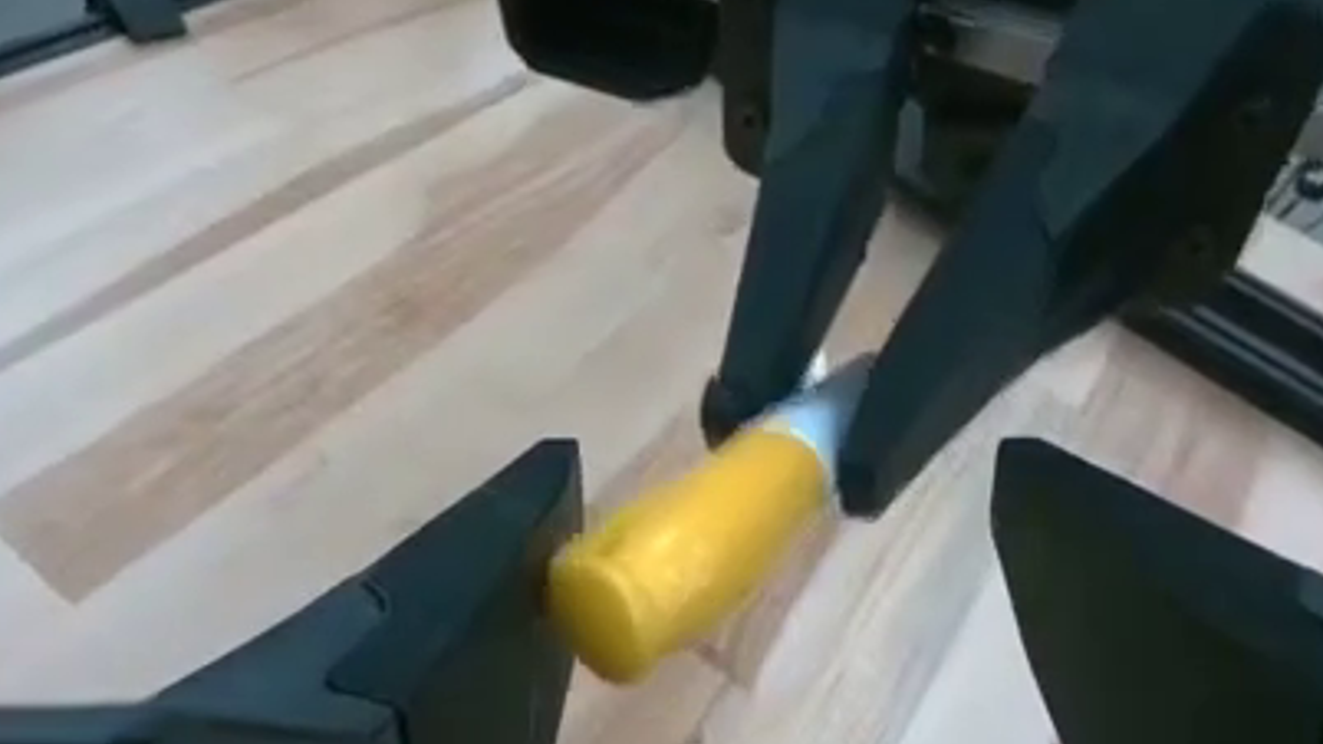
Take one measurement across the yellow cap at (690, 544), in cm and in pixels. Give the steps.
Actual span ≈ 1.2 cm
Edge pixels: (654, 490), (733, 608)
Span in pixels = sqrt((733 - 654)^2 + (608 - 490)^2) = 142 px
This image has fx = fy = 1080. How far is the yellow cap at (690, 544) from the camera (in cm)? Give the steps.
Depth = focal length * actual span / span in pixels = 1080 * 1.2 / 142 = 9.1 cm
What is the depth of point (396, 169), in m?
0.47
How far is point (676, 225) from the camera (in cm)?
49.6
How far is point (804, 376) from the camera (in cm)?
12.9
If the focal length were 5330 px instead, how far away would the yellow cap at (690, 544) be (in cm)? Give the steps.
Depth = focal length * actual span / span in pixels = 5330 * 1.2 / 142 = 45.0 cm
